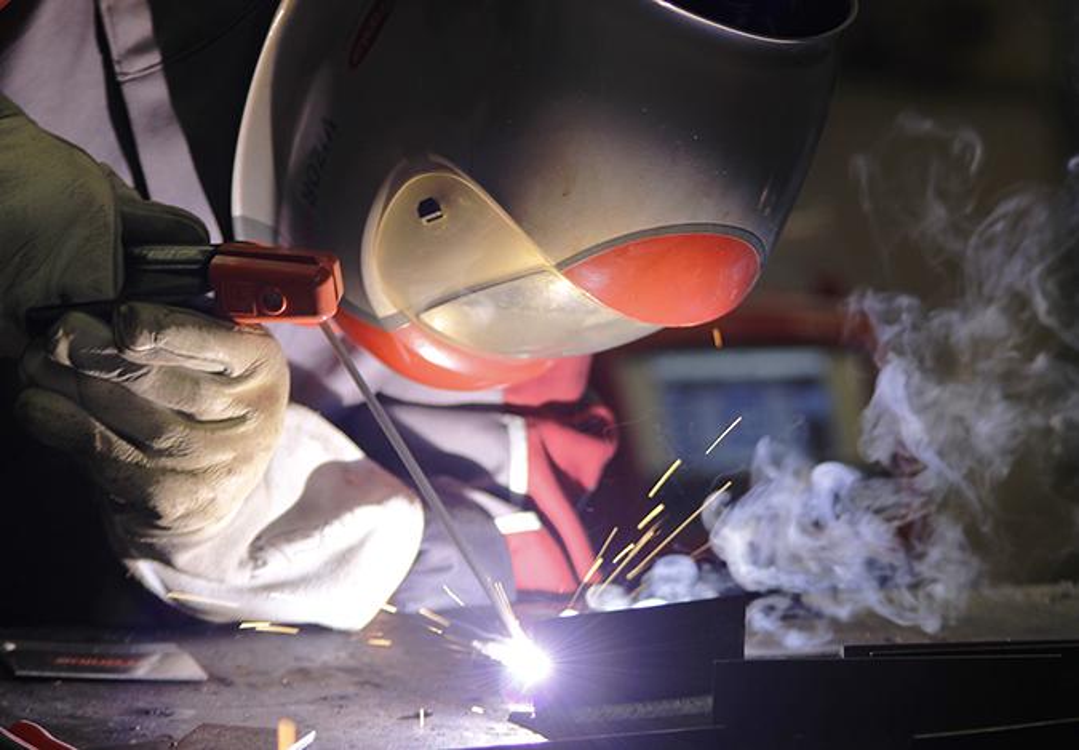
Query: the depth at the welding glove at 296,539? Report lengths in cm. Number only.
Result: 133.2
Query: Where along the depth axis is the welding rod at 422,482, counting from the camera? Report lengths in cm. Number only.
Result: 128.4
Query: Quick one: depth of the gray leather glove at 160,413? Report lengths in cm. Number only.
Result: 121.7
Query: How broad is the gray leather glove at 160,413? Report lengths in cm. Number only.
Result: 14.5
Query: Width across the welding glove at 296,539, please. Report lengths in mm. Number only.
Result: 156
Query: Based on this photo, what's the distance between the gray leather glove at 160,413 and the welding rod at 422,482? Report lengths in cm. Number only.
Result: 18.5
